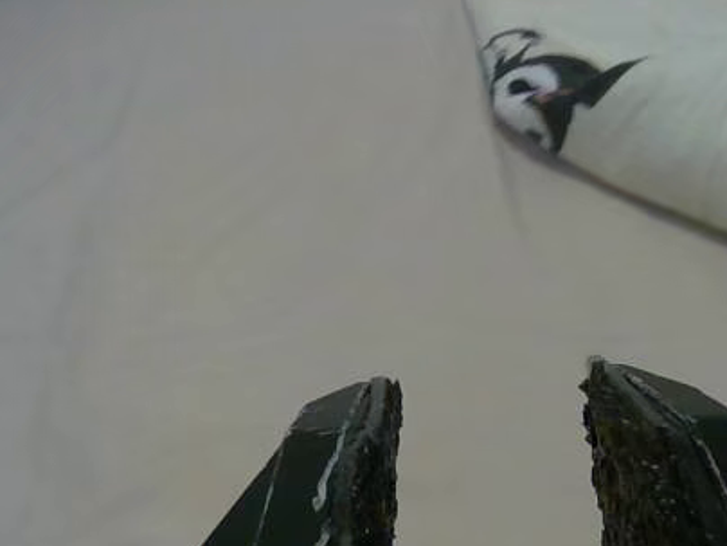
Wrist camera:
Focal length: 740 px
What is the true 3D distance from the surface at (90, 35) to the surface at (612, 305)?
0.661 meters or so.
Quick one: the surface at (612, 305) or the surface at (623, 480), which is farther out from the camera?
The surface at (612, 305) sits farther back.
what is distance of the surface at (13, 339) to the camera
Close to 0.499 meters.
Need depth of the surface at (673, 263) from the camera.
The depth is 0.450 meters.
For this image, determine the depth of the surface at (306, 417).
Maybe 0.087 meters.
Please report the distance between the lens and the surface at (90, 35).
The camera is 0.837 meters from the surface at (90, 35).
